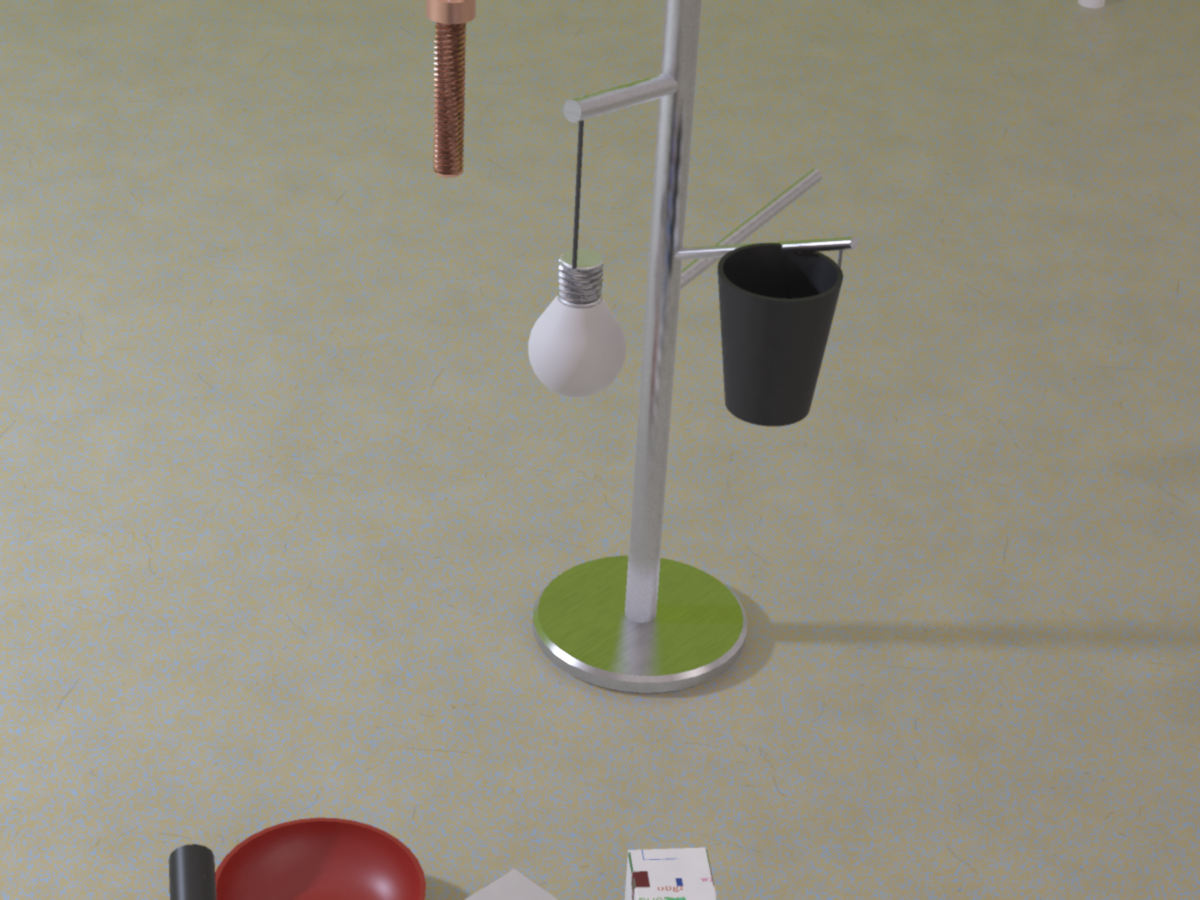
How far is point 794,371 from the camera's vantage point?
1.34 metres

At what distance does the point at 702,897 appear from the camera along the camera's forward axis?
4.274 ft

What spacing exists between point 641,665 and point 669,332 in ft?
0.72

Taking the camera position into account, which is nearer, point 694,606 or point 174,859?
point 174,859

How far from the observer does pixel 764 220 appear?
1.49 m

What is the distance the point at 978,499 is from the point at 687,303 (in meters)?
0.34

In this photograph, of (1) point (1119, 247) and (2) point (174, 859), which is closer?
(2) point (174, 859)

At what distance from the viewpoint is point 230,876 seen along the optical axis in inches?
52.10

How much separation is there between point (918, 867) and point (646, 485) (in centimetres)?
29.2

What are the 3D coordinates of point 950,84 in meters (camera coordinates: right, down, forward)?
(0.348, -0.362, 2.382)

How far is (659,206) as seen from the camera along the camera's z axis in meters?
1.40

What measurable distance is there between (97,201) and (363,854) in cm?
89.5

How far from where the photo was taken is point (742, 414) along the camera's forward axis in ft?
4.46

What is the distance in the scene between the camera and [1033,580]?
1.65 meters

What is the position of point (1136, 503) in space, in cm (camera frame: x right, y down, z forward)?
(38.8, 3.9, 173.7)

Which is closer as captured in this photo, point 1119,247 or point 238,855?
point 238,855

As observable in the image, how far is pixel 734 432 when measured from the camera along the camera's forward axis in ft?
5.89
